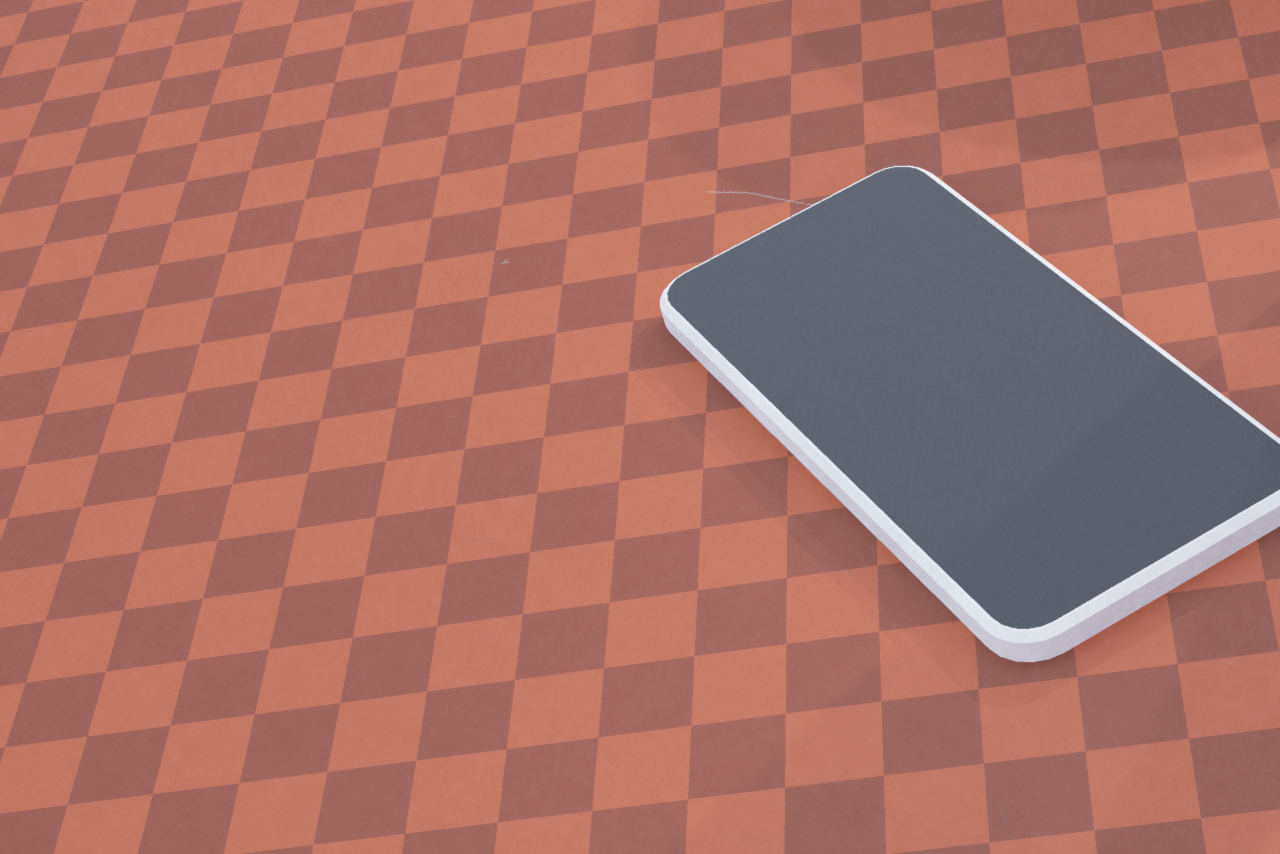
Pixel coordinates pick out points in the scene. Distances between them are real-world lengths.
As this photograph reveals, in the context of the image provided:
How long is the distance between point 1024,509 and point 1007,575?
0.058ft

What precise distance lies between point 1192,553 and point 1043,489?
0.109ft

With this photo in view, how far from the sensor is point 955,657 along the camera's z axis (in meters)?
0.465

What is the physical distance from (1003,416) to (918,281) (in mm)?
50

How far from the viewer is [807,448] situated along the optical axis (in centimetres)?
50.8

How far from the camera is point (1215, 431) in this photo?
1.580 ft

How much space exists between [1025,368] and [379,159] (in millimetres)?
205

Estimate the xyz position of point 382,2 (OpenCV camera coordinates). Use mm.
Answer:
(-72, -119, 704)

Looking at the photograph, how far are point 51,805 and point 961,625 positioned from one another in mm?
181

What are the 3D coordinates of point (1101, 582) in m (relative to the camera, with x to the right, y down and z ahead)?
(0.084, 0.028, 0.459)

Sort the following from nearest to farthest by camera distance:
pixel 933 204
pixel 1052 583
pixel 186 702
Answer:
1. pixel 1052 583
2. pixel 186 702
3. pixel 933 204

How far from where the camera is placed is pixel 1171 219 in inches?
21.53

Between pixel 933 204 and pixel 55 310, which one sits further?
pixel 55 310

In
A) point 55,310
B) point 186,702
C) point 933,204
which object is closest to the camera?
point 186,702

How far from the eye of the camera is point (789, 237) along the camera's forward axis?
1.841ft

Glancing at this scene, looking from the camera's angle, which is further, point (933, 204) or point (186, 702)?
point (933, 204)

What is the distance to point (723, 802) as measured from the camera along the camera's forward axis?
1.483 feet

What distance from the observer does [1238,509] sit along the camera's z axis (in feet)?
1.524

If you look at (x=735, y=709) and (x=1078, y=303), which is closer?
(x=735, y=709)

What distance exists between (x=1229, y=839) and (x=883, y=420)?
12.3 cm

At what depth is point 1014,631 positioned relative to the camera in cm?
45.5

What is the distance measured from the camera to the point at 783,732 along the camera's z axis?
1.513 feet

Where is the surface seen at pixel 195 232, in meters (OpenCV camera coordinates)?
(-0.112, -0.049, 0.637)
